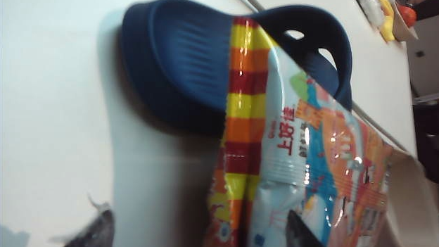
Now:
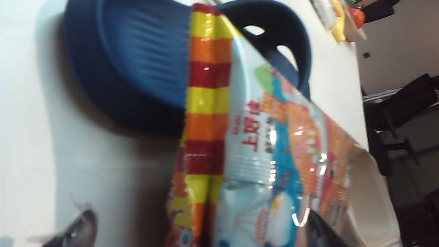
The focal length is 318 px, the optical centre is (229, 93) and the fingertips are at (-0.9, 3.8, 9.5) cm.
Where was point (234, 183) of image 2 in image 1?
[269, 183]
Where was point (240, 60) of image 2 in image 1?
[277, 70]
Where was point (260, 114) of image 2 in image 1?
[295, 120]
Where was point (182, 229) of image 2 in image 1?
[221, 222]
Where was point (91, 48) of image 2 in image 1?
[143, 57]
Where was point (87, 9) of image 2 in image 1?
[141, 22]
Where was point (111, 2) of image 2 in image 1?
[161, 15]
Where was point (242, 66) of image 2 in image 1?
[278, 75]
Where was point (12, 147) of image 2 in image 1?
[76, 144]
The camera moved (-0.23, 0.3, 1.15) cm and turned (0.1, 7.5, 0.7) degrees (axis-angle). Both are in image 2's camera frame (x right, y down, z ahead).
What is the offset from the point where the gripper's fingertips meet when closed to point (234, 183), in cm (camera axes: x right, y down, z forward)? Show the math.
Same point in image 1: (269, 183)
Lens distortion: small
Without the rotation = (269, 183) rotated by (-0.1, -7.5, -0.7) degrees = (228, 183)
Shift in x = 228 - 234 = -6 px, too small to triangulate
Depth ≈ 11.8 cm
Right of the camera = (x - centre x) · depth / focal length = (234 - 229) · 11.8 / 318 = 0.2 cm
Down from the camera = (y - centre y) · depth / focal length = (183 - 93) · 11.8 / 318 = 3.3 cm
Offset = (right, down, depth) - fingertips = (0.2, 3.3, 11.8) - (-0.9, 3.8, 9.5) = (1.1, -0.5, 2.3) cm
Is that point where the fingertips would close? no
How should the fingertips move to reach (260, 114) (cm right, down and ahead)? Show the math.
Same point in image 1: (295, 120)
Lens distortion: small
Without the rotation = (295, 120) rotated by (-0.1, -7.5, -0.7) degrees = (253, 120)
Shift in x = 253 - 260 = -7 px, too small to triangulate
Depth ≈ 12.8 cm
Right of the camera = (x - centre x) · depth / focal length = (260 - 229) · 12.8 / 318 = 1.2 cm
Down from the camera = (y - centre y) · depth / focal length = (114 - 93) · 12.8 / 318 = 0.8 cm
Offset = (right, down, depth) - fingertips = (1.2, 0.8, 12.8) - (-0.9, 3.8, 9.5) = (2.1, -3.0, 3.3) cm
Is that point where the fingertips would close? no
